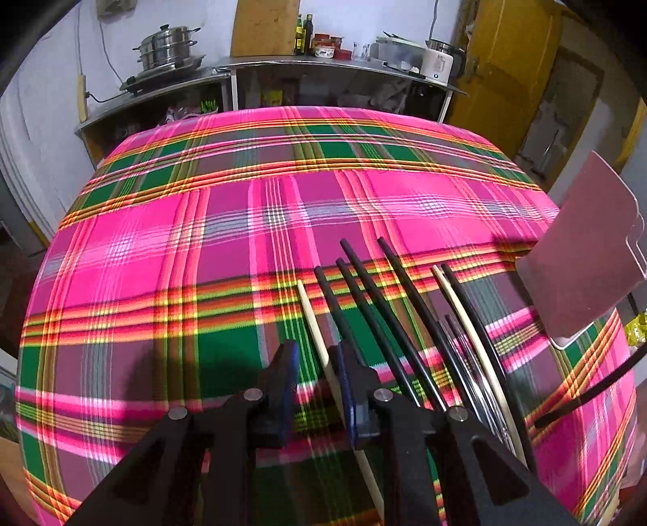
Could you estimate how far the plaid cloth seen at (425, 202) is from the camera?
=> 0.21 metres.
Find the depth of the loose black chopsticks seen at (359, 295).
=> 0.15 metres.
Give me the range from the camera to the worktop seen at (162, 243).
=> 0.16 metres.
Is the pale chopstick seen at (311, 320) nearer the camera than the spot at pixel (444, 243) is? Reply YES or NO.
=> YES.
